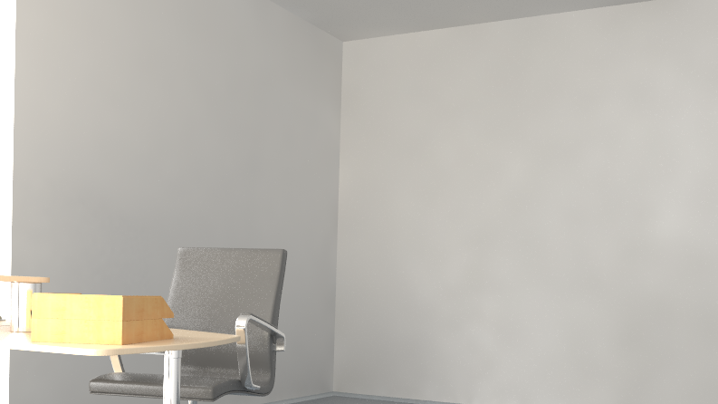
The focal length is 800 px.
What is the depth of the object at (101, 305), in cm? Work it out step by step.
Opposite edges: (27, 305), (171, 309)
Actual size ~ 36.5 cm
Size in pixels = sqrt((171 - 27)**2 + (309 - 305)**2) = 144 px
Depth = focal length * actual size / size in pixels = 800 * 36.5 / 144 = 202.8 cm
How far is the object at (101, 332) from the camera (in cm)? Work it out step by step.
Opposite edges: (30, 331), (171, 332)
Actual size ~ 36.1 cm
Size in pixels = sqrt((171 - 30)**2 + (332 - 331)**2) = 141 px
Depth = focal length * actual size / size in pixels = 800 * 36.1 / 141 = 204.8 cm
